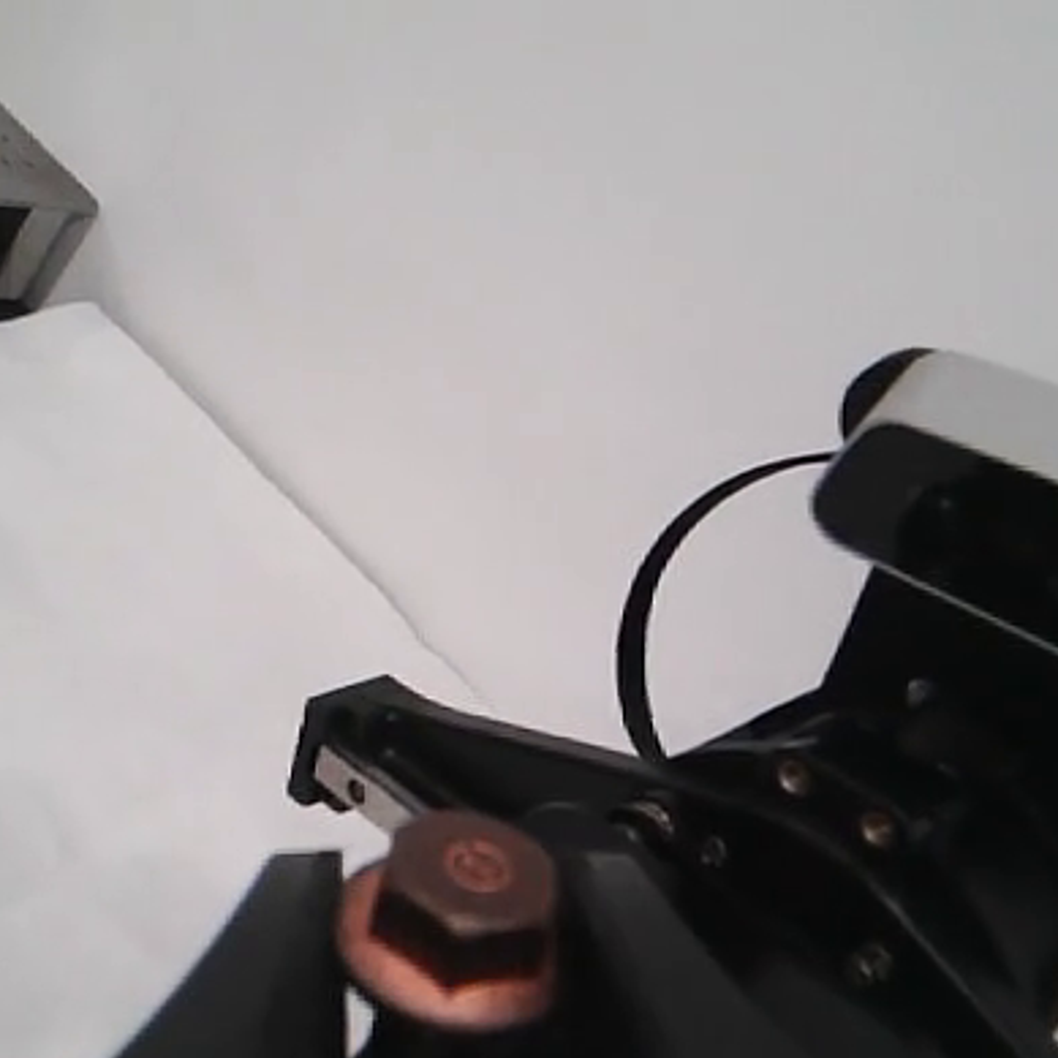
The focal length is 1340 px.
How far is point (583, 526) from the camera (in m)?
0.786
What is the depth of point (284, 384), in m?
0.843
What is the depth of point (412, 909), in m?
0.100
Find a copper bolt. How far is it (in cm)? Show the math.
Position in the image: (447, 923)
Endpoints: (341, 918), (553, 926)
Size in the image = √((553 - 341)² + (926 - 918)²) = 212 px
Actual size ≈ 1.6 cm
Depth = focal length × actual size / size in the image = 1340 × 1.6 / 212 = 10.1 cm
